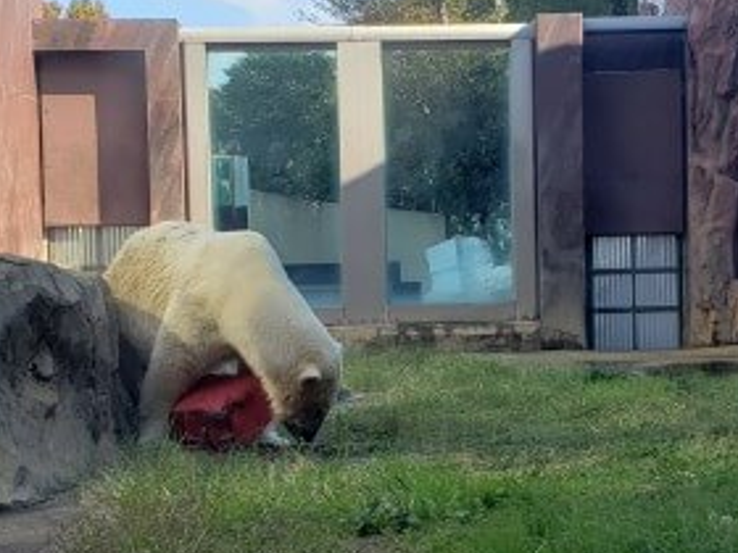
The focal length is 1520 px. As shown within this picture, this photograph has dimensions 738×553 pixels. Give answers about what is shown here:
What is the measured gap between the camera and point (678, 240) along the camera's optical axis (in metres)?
25.2

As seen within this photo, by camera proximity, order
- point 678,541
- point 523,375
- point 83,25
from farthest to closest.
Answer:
point 83,25, point 523,375, point 678,541

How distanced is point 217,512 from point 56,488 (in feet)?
7.39

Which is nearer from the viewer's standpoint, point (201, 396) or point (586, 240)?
point (201, 396)

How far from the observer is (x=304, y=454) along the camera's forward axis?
27.8 feet

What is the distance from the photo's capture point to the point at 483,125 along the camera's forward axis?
25077 millimetres

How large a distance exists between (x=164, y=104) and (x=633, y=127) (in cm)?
760

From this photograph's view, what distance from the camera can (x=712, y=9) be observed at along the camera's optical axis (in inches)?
958

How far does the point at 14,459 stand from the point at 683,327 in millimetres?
19100

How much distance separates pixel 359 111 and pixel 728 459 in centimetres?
1734

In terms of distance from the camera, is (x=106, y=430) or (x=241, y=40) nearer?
(x=106, y=430)

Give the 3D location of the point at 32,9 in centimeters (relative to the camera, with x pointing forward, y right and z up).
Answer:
(2348, -525, 419)

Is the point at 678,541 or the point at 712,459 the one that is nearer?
the point at 678,541

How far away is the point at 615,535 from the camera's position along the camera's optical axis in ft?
17.4

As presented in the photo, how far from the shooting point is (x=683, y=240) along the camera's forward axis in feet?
82.5

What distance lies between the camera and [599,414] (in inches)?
415

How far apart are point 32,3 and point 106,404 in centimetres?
1632

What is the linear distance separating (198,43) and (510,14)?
22385 millimetres

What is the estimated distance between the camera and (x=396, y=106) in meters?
24.9

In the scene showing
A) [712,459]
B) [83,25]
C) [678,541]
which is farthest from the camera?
[83,25]

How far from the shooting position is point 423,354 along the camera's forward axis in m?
18.1

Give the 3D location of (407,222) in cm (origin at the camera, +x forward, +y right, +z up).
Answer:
(2500, 61, 88)

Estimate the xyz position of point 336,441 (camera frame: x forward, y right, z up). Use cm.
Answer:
(918, -20, -99)
